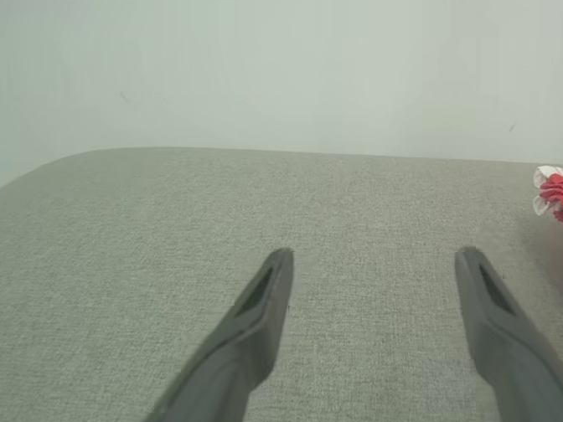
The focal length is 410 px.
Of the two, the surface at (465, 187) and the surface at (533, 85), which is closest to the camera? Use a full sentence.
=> Between the surface at (465, 187) and the surface at (533, 85), the one more in the foreground is the surface at (465, 187).
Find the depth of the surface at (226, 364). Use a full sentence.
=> The camera is separated from the surface at (226, 364) by 0.074 m.
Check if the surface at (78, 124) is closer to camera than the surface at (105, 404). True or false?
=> false
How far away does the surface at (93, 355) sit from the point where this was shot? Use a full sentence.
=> Relative to the camera, the surface at (93, 355) sits at a depth of 0.248 m.
